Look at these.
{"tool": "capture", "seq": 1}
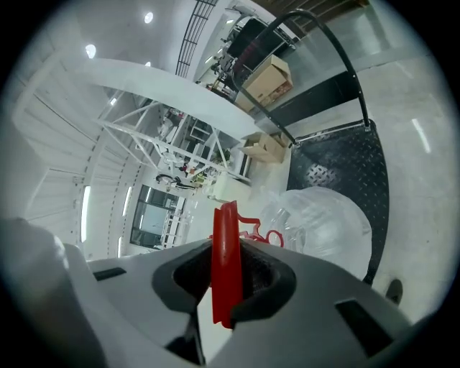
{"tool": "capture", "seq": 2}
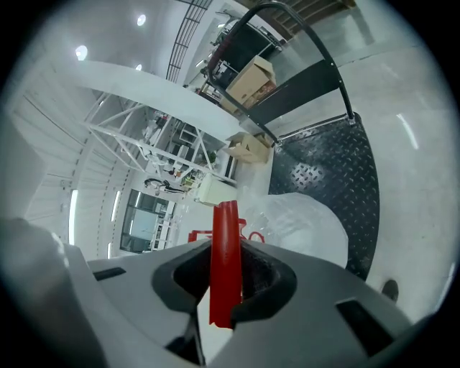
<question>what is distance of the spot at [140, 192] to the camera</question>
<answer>~4.66 m.</answer>
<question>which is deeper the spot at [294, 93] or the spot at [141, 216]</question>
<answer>The spot at [141, 216].</answer>
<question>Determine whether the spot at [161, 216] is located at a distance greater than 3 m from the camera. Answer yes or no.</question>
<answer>Yes.</answer>
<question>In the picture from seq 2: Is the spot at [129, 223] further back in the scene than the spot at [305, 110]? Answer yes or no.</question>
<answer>Yes.</answer>
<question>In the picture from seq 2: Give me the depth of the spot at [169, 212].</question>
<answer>~4.84 m.</answer>
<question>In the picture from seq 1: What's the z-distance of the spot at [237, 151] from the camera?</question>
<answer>~1.55 m.</answer>
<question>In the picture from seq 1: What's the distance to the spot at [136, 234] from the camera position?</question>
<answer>~4.54 m.</answer>
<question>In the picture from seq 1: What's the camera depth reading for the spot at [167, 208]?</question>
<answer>~5.30 m.</answer>
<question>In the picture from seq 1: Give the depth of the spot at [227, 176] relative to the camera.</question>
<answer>~1.18 m.</answer>
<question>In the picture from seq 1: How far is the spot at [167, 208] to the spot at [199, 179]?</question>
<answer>~3.83 m.</answer>
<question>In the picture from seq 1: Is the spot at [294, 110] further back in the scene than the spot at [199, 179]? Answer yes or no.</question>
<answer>No.</answer>
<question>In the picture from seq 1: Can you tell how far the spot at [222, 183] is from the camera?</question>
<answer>~1.16 m.</answer>
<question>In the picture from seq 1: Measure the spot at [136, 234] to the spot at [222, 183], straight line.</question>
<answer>~6.53 m.</answer>
